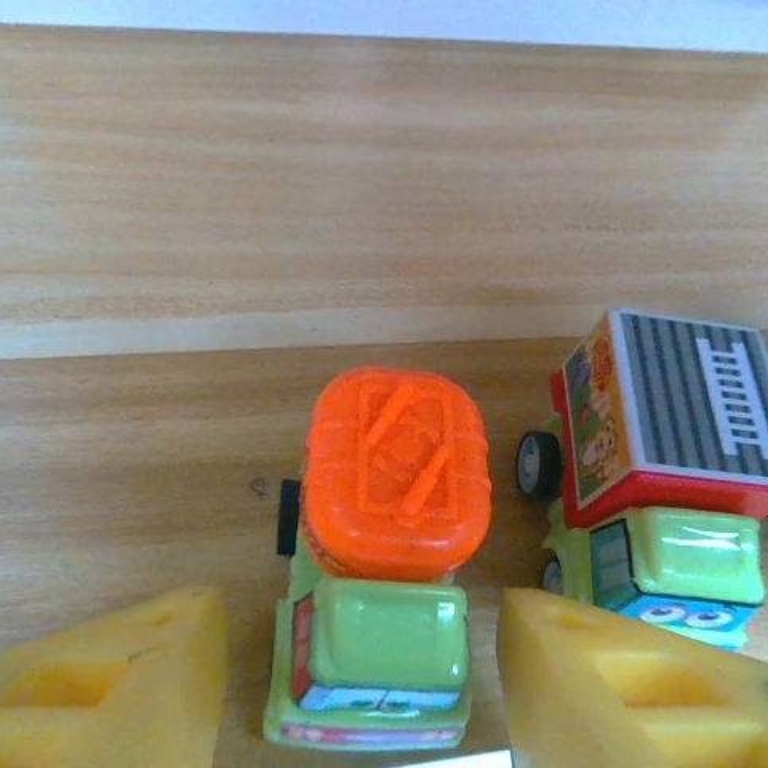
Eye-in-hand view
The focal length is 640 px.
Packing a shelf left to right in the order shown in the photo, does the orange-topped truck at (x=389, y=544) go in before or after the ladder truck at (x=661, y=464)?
before
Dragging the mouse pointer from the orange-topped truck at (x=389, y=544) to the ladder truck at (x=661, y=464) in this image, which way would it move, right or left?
right
